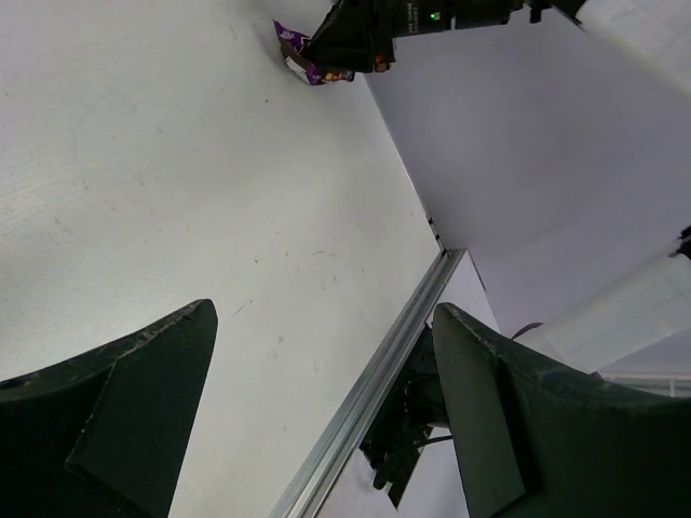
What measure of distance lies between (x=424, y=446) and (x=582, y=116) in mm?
467

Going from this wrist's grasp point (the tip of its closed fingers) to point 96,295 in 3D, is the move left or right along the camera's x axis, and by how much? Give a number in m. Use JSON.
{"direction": "left", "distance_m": 0.155}

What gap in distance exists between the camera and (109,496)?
8.3 cm

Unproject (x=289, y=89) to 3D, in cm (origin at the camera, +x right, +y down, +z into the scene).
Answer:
(-5.0, -18.5, 44.8)

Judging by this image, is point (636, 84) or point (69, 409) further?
point (636, 84)

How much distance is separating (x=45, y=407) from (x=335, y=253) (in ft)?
1.338

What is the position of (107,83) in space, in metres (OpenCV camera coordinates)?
(-0.167, -0.130, 0.305)

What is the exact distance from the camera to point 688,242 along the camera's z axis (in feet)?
1.037

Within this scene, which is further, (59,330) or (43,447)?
(59,330)

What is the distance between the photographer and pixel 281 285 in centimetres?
40.4

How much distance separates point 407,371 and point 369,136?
30.5 centimetres

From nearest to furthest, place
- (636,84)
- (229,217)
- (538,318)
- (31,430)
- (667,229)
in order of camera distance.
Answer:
(31,430) → (229,217) → (636,84) → (667,229) → (538,318)

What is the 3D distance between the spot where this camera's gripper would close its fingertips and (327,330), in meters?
0.299

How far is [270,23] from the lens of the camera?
0.440 meters

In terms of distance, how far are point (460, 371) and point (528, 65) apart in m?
0.526

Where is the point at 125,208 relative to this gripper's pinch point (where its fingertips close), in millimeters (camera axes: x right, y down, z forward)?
(-147, -56, 154)

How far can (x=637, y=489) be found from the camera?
52 mm

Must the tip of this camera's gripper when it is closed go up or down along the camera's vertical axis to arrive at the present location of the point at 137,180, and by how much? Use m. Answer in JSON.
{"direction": "up", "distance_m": 0.078}

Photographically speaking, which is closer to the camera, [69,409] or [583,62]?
[69,409]

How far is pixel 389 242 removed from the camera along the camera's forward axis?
1.806 ft

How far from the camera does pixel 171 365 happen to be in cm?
11.1

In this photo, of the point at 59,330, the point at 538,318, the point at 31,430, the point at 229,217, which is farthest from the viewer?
the point at 538,318

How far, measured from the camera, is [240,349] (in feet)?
1.180

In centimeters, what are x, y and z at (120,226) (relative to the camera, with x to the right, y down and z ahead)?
(-15.4, -2.6, 29.9)

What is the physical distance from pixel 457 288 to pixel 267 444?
1.347 feet

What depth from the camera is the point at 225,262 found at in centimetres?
36.1
